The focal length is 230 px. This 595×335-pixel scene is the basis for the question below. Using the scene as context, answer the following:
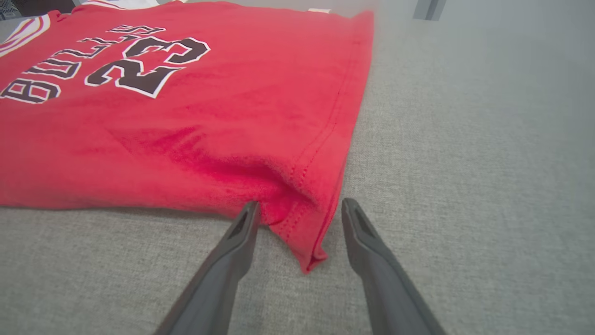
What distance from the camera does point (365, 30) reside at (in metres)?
0.238

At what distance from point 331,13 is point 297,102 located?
19.4 centimetres

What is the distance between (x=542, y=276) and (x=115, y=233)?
8.21 inches

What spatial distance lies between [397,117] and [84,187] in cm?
19.2

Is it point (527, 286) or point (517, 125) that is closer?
point (527, 286)

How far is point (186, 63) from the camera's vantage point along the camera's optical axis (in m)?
0.188

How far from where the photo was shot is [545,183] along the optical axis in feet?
0.424

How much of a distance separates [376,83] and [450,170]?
0.090m

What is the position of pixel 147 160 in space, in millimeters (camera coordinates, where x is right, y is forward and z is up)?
(-86, 130, 15)

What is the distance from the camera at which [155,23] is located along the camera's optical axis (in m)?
0.255

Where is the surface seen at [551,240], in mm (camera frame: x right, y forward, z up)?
(129, 111, -27)

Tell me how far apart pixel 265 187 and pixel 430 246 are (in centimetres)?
8.5

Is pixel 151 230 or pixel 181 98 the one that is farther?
pixel 181 98

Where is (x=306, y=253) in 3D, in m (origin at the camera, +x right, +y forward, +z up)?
(0.004, 0.102, -0.030)

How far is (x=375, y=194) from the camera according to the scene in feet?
0.406

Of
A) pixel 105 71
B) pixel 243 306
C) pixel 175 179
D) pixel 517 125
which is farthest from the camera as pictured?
pixel 105 71

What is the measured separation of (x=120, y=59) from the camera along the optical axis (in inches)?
7.67

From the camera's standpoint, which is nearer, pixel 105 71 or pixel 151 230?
pixel 151 230

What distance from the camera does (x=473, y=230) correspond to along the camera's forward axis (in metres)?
0.114

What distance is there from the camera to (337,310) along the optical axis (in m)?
0.098

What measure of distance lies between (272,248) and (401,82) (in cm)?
16.5

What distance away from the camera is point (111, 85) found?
16.8 centimetres

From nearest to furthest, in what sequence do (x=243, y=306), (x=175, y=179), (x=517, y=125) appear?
(x=243, y=306) → (x=175, y=179) → (x=517, y=125)
